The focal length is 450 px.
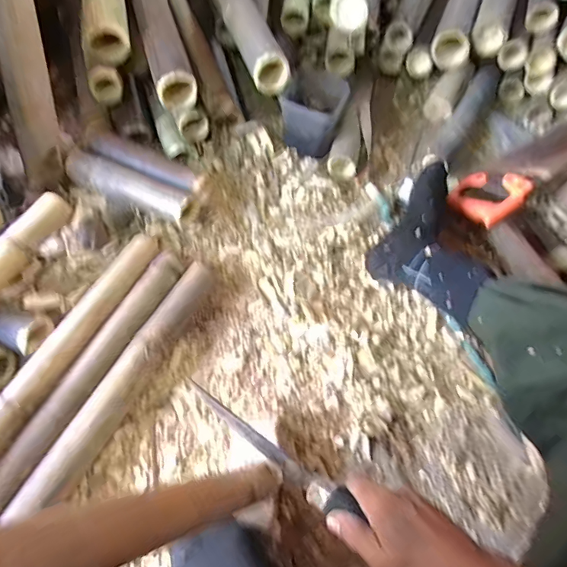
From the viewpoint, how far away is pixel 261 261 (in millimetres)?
769

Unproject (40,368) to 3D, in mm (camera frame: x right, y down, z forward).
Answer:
(-333, 116, 619)

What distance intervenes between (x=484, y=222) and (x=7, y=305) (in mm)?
796

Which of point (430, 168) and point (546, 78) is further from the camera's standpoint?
point (546, 78)

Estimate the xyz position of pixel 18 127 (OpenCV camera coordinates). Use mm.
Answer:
(-463, -273, 792)

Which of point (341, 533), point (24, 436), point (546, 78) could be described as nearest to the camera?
point (341, 533)

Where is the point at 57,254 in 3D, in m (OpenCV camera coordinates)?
(-0.379, -0.048, 0.760)

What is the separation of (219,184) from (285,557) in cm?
61.8

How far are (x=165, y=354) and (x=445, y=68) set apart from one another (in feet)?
2.52

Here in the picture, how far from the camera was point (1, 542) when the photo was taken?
200 millimetres

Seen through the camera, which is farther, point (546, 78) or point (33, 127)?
point (546, 78)

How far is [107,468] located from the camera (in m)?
0.61

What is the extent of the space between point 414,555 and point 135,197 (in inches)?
26.05

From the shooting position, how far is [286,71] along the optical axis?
2.491ft

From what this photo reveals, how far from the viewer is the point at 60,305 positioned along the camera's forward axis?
718 mm

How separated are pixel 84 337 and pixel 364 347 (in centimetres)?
41.7

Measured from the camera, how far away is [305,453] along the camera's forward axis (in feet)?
2.04

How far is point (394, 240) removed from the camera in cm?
73.0

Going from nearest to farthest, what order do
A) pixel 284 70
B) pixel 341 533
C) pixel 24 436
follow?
pixel 341 533 → pixel 24 436 → pixel 284 70

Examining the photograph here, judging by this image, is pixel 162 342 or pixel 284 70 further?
pixel 284 70

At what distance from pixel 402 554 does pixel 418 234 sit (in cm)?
46.2

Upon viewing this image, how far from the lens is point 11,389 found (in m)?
0.59

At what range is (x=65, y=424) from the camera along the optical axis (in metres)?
0.61
